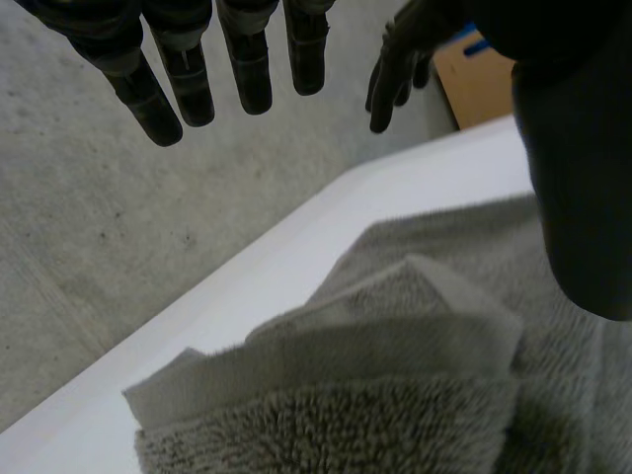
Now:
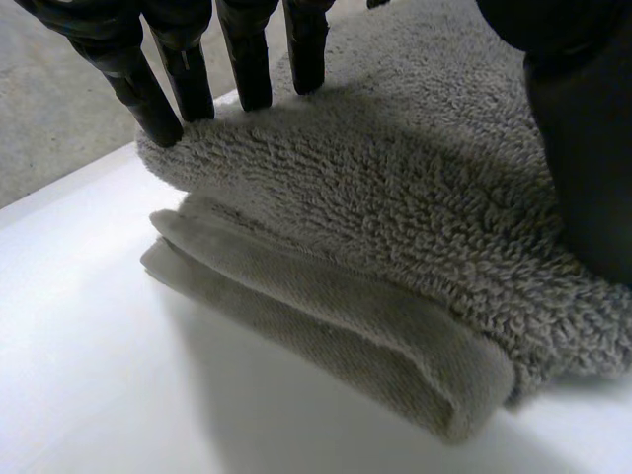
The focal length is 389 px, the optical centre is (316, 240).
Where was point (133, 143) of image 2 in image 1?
[61, 392]
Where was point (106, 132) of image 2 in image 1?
[27, 388]
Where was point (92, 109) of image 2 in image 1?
[10, 366]
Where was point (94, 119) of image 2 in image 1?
[12, 377]
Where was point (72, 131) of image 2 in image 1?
out of view
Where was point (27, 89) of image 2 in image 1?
out of view
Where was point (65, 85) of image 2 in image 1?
out of view
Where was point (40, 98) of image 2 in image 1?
out of view
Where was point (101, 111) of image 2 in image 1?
[21, 365]
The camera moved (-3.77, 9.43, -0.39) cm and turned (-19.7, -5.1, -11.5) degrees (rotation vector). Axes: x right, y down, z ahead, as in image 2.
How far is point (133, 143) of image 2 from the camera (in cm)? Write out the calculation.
Same point in image 1: (61, 392)
Lens distortion: small
Corrected for the turn = (61, 392) rotated by (19.7, 5.1, 11.5) degrees = (109, 204)
Shift in y = 204 − 143 = 61 px
Pixels from centre = 204 − 240 = -36 px
Depth = (focal length × move down − pixels from centre × move ahead) ÷ shift = (389 × 9.43 − (-36) × (-0.39)) ÷ 61 = (3668.27 − 14.04) ÷ 61 = 3654.23 ÷ 61 = 59.9 cm
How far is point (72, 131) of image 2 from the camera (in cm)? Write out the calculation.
Same point in image 1: out of view, so can't triangulate
Estimated depth ≈ 55.3 cm
